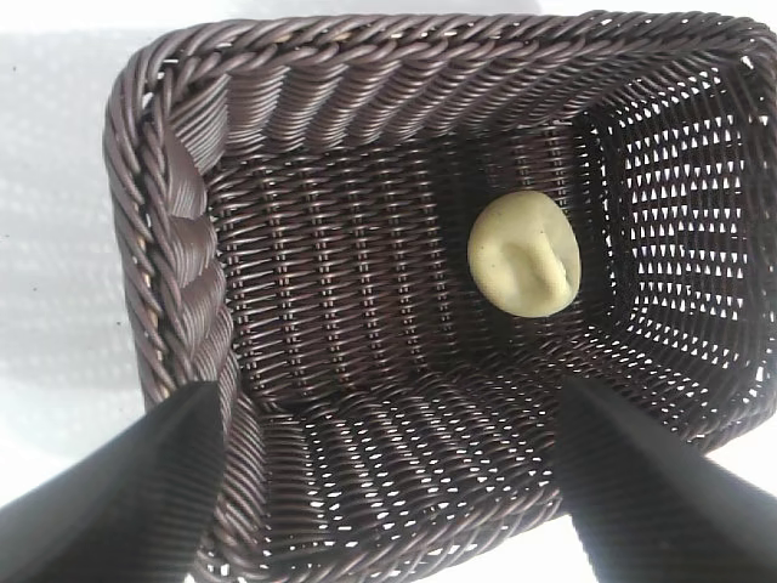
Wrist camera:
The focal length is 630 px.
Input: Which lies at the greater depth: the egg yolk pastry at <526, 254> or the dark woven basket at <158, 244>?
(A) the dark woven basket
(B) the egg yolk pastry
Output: B
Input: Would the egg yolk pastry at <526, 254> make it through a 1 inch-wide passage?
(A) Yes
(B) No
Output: B
